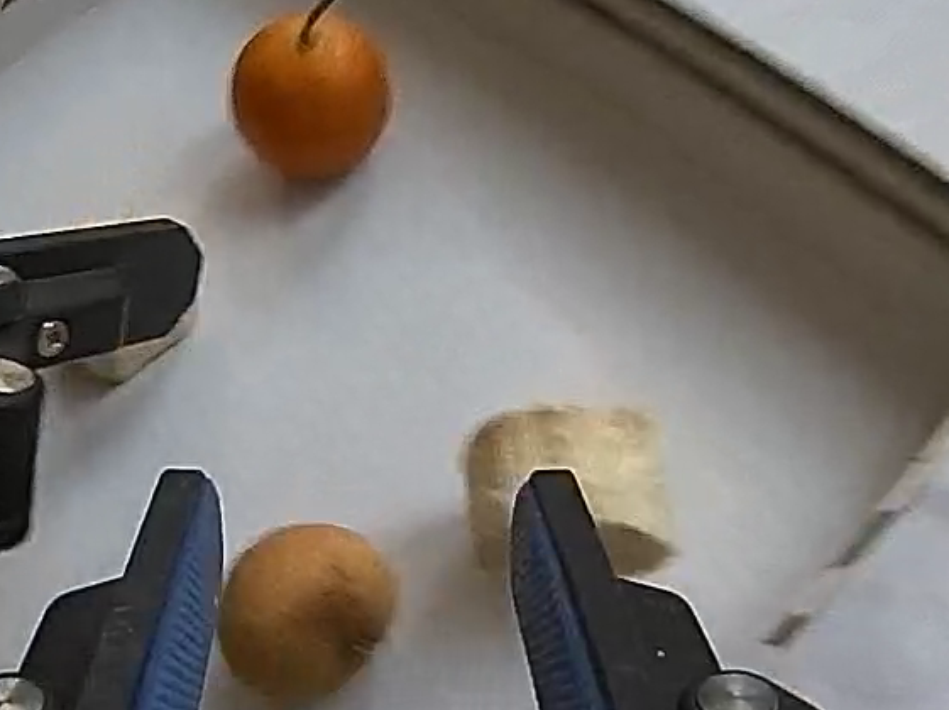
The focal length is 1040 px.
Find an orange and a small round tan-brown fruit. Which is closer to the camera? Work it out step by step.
Orange: at (307, 97), depth ≈ 19.6 cm
Small round tan-brown fruit: at (307, 607), depth ≈ 14.3 cm
Compare the depths: 14.3 < 19.6
Closer: small round tan-brown fruit
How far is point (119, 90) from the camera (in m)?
0.243
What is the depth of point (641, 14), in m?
0.185
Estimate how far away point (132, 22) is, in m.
0.255
